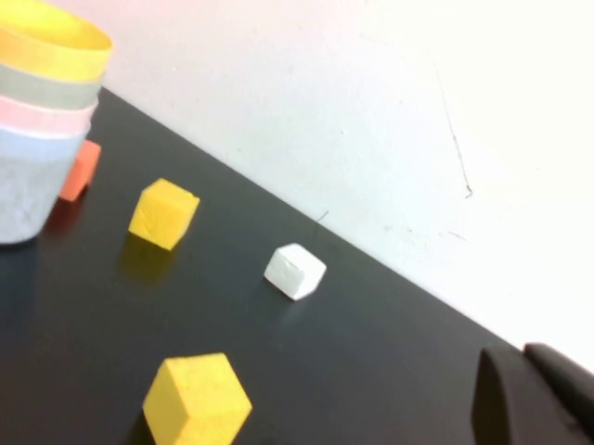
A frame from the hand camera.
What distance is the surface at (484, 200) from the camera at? 523 millimeters
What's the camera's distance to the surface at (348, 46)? 514 millimeters
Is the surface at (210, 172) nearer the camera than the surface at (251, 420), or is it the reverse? The surface at (251, 420)
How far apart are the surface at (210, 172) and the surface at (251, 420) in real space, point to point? 284 millimeters
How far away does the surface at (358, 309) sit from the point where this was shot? 449 millimeters
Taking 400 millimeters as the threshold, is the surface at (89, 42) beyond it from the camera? Nope
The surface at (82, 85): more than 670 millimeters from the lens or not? Nope
